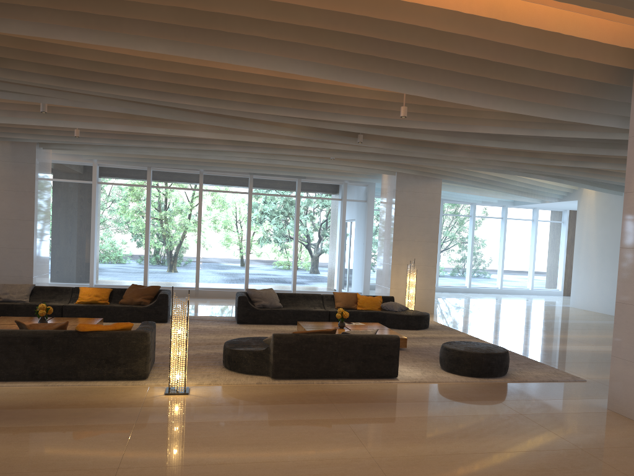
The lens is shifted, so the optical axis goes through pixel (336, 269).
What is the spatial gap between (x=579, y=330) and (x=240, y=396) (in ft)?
31.1

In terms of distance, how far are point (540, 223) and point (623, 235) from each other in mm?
16844

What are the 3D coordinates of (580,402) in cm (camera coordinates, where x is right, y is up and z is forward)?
(294, -160, 661)

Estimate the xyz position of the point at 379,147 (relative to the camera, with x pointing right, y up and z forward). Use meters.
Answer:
(0.78, 2.21, 9.95)

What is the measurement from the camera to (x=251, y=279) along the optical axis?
1593 centimetres

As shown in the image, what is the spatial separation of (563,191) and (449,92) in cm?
1275

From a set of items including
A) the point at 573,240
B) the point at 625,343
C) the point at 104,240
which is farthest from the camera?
the point at 573,240

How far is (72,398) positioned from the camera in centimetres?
574

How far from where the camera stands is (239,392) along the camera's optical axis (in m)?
6.30

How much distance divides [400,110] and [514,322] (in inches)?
299

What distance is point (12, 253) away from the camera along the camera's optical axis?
1207 centimetres

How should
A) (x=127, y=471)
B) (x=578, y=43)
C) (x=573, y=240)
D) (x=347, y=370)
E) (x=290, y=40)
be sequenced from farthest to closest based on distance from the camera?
1. (x=573, y=240)
2. (x=347, y=370)
3. (x=578, y=43)
4. (x=290, y=40)
5. (x=127, y=471)

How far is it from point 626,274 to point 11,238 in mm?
11949

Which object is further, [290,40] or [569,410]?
[569,410]

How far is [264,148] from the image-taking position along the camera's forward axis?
11.1 meters

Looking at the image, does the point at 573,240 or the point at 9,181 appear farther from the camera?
the point at 573,240

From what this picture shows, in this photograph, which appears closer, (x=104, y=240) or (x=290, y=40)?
(x=290, y=40)

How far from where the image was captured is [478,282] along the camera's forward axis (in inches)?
858

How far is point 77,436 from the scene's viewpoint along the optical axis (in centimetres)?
472

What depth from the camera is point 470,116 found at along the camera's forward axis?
313 inches

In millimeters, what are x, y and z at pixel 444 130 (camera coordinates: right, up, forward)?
(1768, 2273, 8971)

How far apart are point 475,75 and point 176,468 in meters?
4.90

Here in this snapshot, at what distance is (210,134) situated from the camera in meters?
9.85
